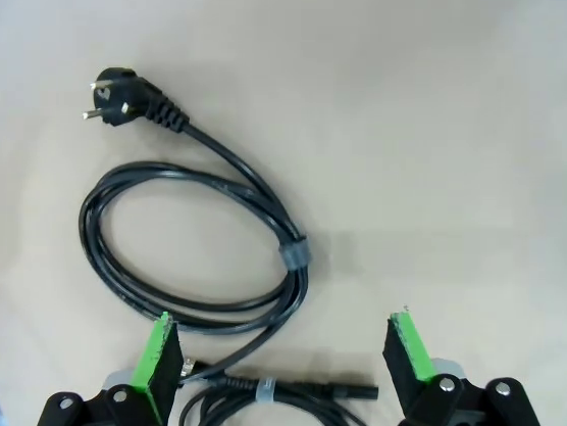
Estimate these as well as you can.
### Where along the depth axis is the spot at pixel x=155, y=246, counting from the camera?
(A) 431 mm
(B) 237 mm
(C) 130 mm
(B)

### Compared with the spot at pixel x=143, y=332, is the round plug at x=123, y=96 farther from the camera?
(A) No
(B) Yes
(A)

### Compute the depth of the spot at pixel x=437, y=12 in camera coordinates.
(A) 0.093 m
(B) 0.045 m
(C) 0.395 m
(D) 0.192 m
(D)

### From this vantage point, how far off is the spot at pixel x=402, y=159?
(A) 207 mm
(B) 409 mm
(A)

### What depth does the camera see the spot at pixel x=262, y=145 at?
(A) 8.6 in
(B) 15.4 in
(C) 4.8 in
(A)

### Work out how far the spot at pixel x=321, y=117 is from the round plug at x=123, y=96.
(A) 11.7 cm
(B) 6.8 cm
(A)

